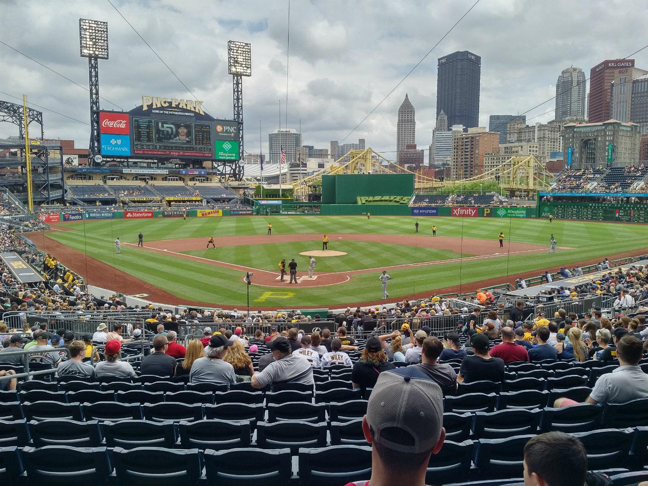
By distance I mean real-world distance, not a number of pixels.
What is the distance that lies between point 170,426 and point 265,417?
1261 mm

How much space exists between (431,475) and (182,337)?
12634 mm

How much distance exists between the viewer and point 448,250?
128 feet

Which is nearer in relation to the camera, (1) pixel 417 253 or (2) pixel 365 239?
(1) pixel 417 253

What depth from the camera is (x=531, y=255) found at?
36188 millimetres

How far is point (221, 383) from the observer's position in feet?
22.7

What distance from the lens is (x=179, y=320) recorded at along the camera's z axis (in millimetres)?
17094

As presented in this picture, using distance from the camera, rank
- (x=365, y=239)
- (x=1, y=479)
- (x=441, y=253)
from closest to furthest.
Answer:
(x=1, y=479) → (x=441, y=253) → (x=365, y=239)

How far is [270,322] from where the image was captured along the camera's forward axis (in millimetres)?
17578

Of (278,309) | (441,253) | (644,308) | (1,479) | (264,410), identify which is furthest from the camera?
(441,253)

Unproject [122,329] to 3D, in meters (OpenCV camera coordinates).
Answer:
(-6.70, 2.89, 15.90)

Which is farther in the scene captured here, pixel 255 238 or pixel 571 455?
pixel 255 238

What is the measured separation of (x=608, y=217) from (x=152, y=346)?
69651mm

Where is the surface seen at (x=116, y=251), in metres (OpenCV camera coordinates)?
(-15.98, 0.63, 36.75)

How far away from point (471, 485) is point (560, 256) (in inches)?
1447

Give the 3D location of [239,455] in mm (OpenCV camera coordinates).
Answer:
(-725, 1815, 4078)

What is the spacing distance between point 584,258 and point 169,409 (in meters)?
35.2

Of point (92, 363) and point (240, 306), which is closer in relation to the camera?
point (92, 363)

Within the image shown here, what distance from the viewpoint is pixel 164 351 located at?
8703 mm

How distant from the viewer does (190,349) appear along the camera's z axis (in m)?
7.80

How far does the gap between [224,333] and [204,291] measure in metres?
14.3

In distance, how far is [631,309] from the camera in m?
16.1

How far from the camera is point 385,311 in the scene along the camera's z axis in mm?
19594
